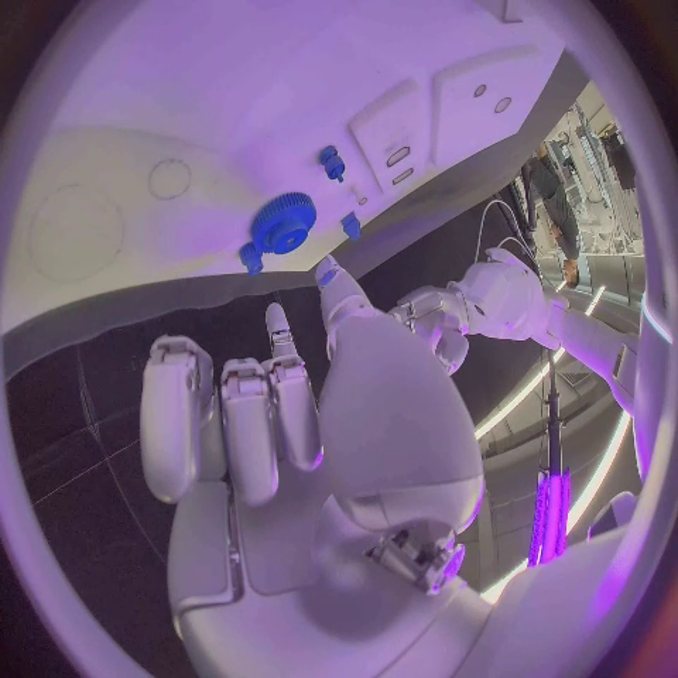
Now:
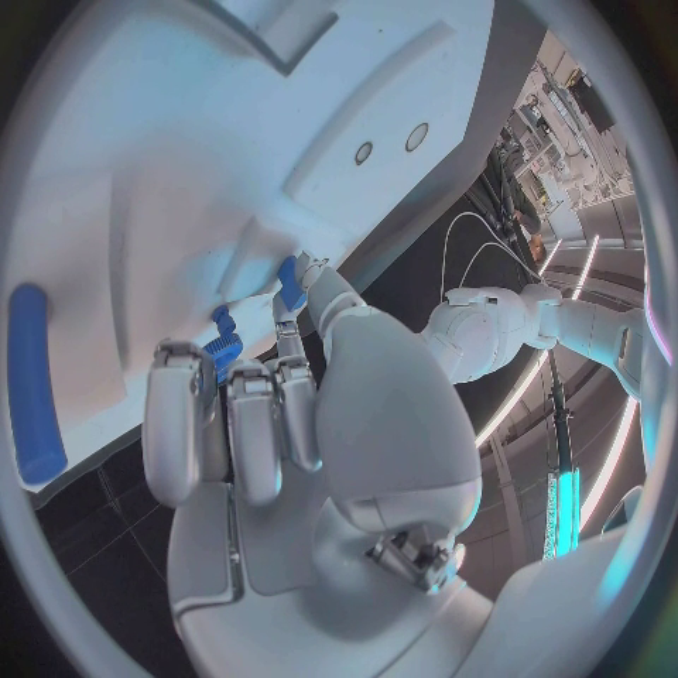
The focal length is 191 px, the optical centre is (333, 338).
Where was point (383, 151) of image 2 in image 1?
[484, 101]
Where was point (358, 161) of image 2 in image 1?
[472, 95]
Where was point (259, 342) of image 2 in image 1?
[307, 248]
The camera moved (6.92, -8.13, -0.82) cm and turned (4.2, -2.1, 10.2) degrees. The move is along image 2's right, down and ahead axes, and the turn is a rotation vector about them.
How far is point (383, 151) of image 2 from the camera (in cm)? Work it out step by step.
Match in image 1: (484, 101)
Lens distortion: too large to triangulate
Estimated depth ~ 9.7 cm
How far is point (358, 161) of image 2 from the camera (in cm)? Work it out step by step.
Match in image 1: (472, 95)
Lens distortion: too large to triangulate
Estimated depth ~ 9.2 cm
